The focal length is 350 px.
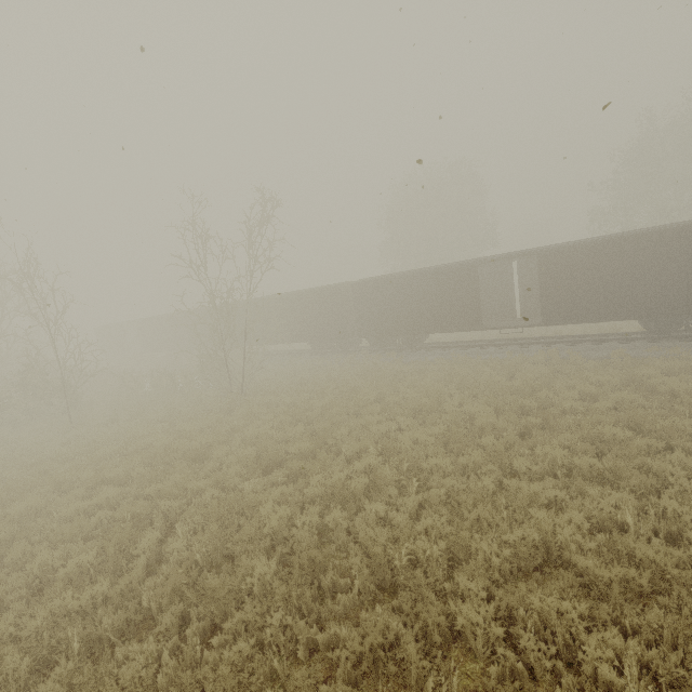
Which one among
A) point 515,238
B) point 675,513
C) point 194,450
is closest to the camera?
point 675,513

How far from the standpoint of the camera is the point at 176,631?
502cm

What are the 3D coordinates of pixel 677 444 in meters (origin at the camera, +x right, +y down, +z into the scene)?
(7.28, 2.17, 7.60)

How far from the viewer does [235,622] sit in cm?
462

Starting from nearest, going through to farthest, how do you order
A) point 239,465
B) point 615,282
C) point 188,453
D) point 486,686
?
point 486,686 < point 239,465 < point 188,453 < point 615,282

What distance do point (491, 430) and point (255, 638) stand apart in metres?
7.19

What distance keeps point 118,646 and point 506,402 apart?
11.2 m

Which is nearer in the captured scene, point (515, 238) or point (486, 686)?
point (486, 686)

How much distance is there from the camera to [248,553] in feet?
20.6

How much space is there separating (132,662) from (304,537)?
267 cm

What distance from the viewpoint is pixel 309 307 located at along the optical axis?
2480cm

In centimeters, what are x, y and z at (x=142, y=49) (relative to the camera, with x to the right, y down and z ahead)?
(-248, -361, 421)

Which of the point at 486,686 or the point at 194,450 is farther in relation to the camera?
the point at 194,450

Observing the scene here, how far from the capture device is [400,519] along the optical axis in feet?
20.7

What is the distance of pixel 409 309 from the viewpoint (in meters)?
20.8

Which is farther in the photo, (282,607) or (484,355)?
(484,355)

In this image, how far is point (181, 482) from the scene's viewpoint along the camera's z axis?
29.7 ft

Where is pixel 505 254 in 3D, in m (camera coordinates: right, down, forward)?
(8.21, -4.70, 17.81)

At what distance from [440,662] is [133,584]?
4839 millimetres

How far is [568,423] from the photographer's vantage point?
848cm

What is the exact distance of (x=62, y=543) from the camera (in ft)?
23.4

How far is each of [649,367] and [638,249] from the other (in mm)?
5773
